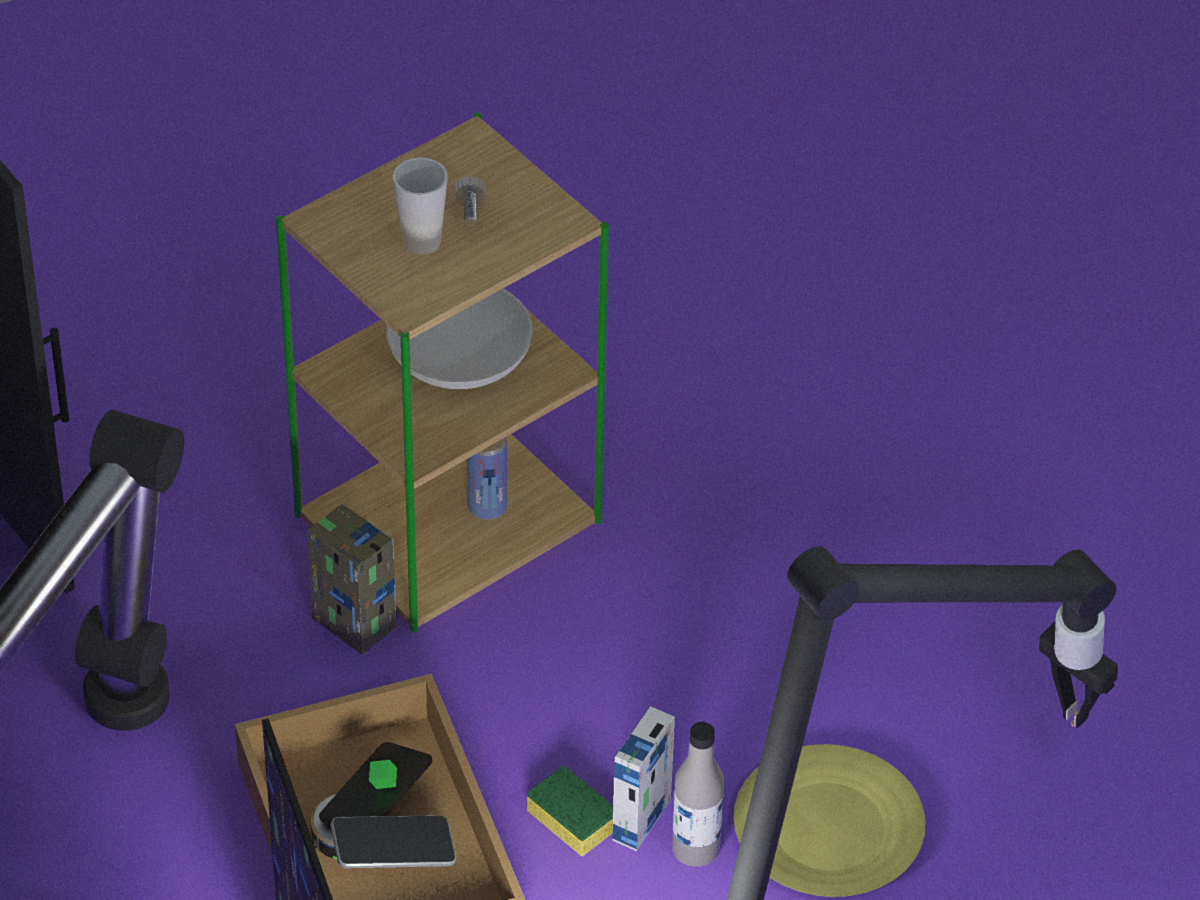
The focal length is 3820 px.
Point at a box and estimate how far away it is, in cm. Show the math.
Pixel: (352, 578)
Edges: (310, 580), (394, 577)
Size in pixels = √((394 - 310)² + (580 - 577)²) = 84 px
True size ≈ 11.2 cm
Distance = focal length × true size / size in pixels = 3820 × 11.2 / 84 = 509.3 cm
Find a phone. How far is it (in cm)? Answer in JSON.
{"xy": [365, 793], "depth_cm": 477.4}
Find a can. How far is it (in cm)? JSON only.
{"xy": [488, 481], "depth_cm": 508.3}
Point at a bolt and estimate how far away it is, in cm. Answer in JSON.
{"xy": [470, 197], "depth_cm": 475.4}
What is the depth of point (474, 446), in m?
4.868
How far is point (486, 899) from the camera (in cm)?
472.5
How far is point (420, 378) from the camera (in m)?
4.894
